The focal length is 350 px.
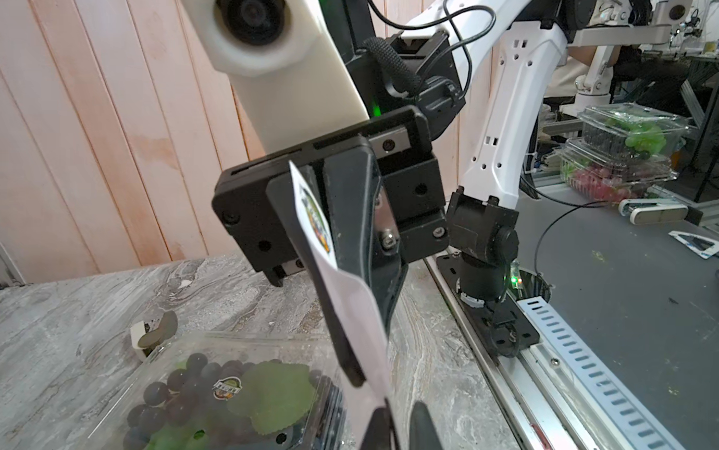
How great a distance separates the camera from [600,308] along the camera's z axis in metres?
0.431

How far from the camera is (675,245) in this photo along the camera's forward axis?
516 mm

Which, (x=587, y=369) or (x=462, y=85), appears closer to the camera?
(x=462, y=85)

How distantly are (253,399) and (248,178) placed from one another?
0.755 ft

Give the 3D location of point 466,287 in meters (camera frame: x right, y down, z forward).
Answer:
(0.145, 0.079, 0.459)

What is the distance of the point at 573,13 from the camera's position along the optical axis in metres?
0.346

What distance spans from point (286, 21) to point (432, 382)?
0.365m

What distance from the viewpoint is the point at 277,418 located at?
0.301 metres

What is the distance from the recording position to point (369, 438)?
0.265 ft

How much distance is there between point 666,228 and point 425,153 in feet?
2.144

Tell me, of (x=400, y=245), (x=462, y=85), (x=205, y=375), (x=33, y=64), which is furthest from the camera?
(x=33, y=64)

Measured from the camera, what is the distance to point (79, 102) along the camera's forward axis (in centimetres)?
60.6

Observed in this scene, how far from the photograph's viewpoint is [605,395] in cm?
33.5

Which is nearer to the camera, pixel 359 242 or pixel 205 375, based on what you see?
pixel 359 242

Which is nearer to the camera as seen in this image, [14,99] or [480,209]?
[480,209]

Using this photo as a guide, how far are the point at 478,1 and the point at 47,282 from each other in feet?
2.738

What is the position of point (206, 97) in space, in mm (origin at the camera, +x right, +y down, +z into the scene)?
(-253, -201, 625)

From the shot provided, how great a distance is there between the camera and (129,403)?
16.55 inches

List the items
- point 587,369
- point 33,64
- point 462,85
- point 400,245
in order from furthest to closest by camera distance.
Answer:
point 33,64 > point 587,369 > point 462,85 > point 400,245

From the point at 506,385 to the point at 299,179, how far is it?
356 mm

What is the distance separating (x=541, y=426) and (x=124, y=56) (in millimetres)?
735

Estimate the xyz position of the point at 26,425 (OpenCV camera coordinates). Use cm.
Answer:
(-34.7, 19.8, 41.9)

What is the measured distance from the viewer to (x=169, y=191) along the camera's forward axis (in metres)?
0.679
